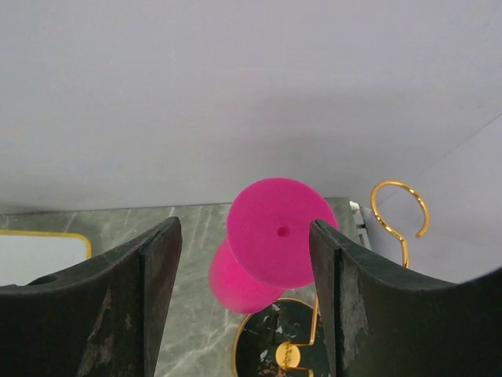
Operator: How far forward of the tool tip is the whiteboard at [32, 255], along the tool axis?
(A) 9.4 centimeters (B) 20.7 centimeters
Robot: (A)
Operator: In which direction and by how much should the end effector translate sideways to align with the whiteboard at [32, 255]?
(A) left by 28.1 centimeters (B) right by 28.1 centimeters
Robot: (A)
